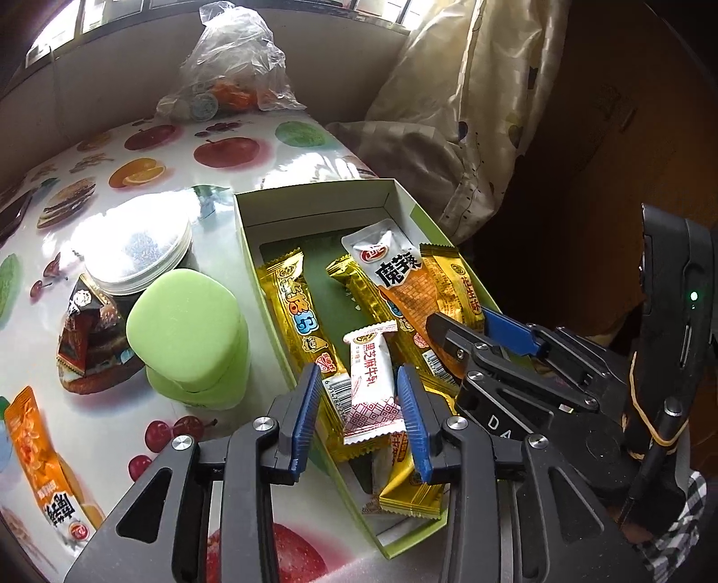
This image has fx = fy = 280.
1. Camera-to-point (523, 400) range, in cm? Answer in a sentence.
It's 8.8 cm away.
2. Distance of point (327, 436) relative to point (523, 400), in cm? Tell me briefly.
Looks like 9.2 cm.
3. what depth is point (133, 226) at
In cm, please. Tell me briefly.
11.3 cm, roughly.
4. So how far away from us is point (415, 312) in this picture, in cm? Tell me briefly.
Close to 17.4 cm.
